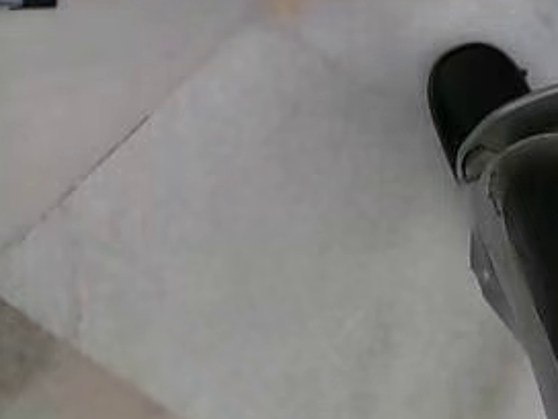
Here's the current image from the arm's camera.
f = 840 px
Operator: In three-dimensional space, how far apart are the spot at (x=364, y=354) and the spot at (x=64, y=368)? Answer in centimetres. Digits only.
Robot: 24.5
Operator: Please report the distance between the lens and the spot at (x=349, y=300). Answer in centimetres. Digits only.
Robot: 65.5
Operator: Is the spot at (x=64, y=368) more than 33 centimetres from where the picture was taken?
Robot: Yes
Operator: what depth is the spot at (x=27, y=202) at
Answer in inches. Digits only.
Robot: 26.3
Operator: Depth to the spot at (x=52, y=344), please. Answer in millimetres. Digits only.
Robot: 691
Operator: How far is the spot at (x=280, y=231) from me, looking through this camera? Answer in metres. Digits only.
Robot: 0.651
